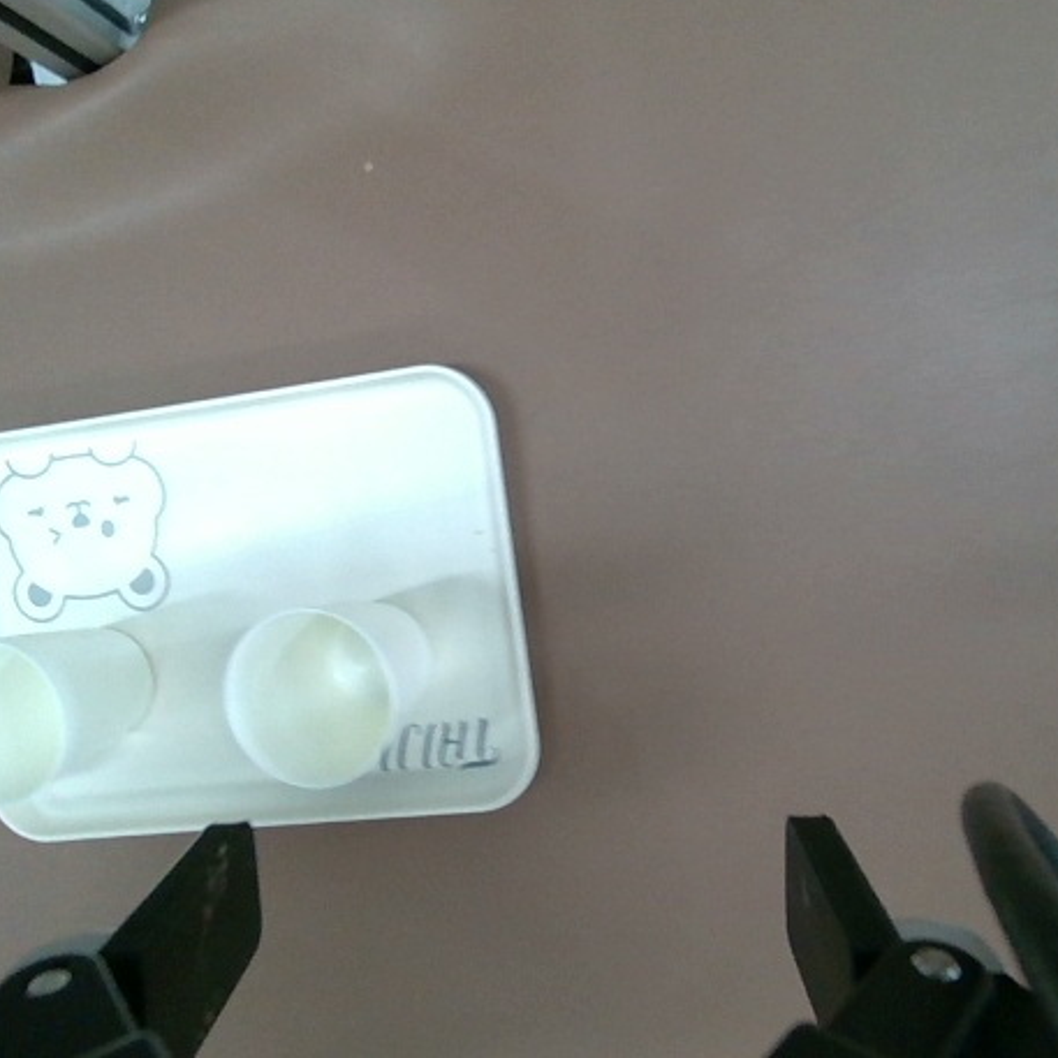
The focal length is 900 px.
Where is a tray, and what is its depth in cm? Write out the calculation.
Position in the image: (241, 508)
Endpoints: (210, 402), (272, 823)
Size in pixels = sqrt((272 - 210)^2 + (823 - 402)^2) = 426 px
Actual size: about 22.2 cm
Depth = focal length * actual size / size in pixels = 900 * 22.2 / 426 = 46.9 cm
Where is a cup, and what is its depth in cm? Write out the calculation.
Position in the image: (10, 711)
Endpoints: (25, 635), (39, 787)
Size in pixels = sqrt((39 - 25)^2 + (787 - 635)^2) = 153 px
Actual size: about 6.9 cm
Depth = focal length * actual size / size in pixels = 900 * 6.9 / 153 = 40.6 cm
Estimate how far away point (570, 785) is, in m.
0.445
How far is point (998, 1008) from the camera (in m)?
0.099
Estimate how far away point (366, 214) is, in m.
0.447
